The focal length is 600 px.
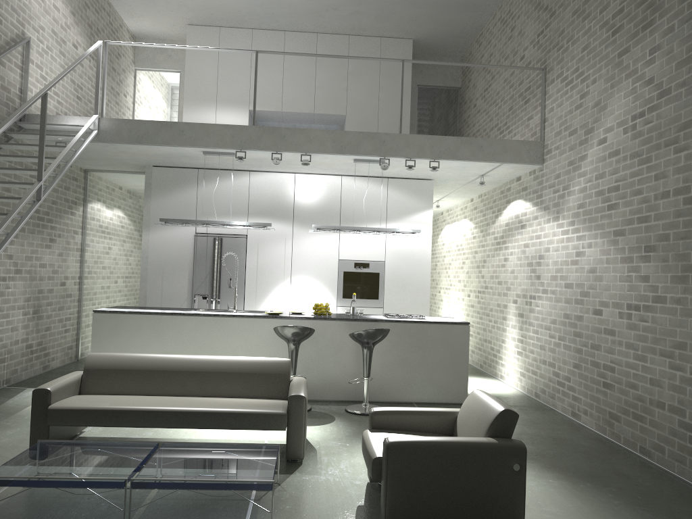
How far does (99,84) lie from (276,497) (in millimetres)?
5614

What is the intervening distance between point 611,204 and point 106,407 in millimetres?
4927

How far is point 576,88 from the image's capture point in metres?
6.81

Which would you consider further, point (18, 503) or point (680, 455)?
point (680, 455)

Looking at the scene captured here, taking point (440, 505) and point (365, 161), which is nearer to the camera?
point (440, 505)

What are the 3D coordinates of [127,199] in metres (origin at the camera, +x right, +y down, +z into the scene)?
(-3.44, -0.94, 9.43)

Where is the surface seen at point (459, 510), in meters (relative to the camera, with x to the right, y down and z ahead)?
(0.65, 1.44, 3.44)

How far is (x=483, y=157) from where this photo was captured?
763 cm

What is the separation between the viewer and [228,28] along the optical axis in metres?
11.1

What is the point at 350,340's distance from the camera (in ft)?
23.1

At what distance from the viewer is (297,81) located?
11.1 m

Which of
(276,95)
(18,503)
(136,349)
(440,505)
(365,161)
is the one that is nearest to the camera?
(440,505)

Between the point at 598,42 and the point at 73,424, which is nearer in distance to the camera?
the point at 73,424

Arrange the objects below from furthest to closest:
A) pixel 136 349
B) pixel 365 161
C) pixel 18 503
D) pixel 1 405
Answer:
1. pixel 365 161
2. pixel 136 349
3. pixel 1 405
4. pixel 18 503

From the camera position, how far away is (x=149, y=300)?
8780 mm

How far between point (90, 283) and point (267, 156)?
3.75m

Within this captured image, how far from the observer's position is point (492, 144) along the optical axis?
7640 millimetres

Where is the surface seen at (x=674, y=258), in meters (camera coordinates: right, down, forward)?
(2.66, -0.01, 4.85)

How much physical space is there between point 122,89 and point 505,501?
1021 centimetres

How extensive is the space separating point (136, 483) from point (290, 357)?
3.21 meters

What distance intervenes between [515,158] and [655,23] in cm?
257

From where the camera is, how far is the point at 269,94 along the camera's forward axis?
11.1 meters

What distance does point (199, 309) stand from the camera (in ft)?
25.0
